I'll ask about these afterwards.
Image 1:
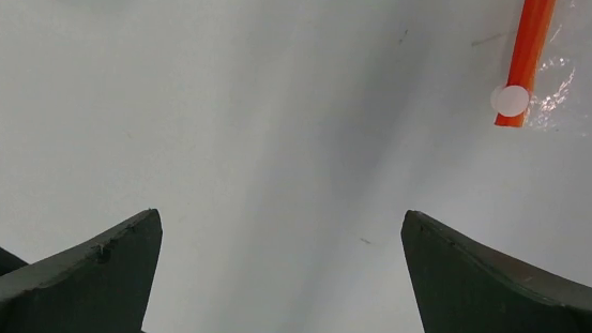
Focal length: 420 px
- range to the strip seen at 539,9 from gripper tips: 17.6 cm
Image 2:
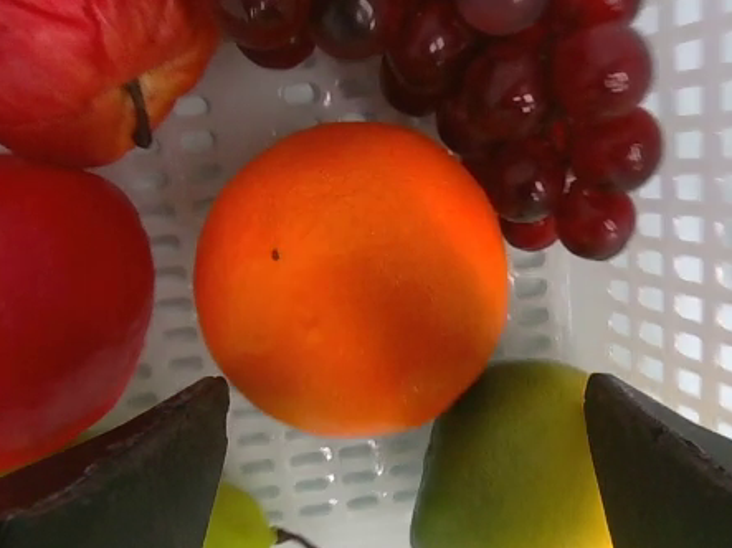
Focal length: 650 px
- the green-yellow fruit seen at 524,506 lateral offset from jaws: Right: 2.8 cm
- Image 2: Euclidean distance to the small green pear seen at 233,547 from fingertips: 7.9 cm
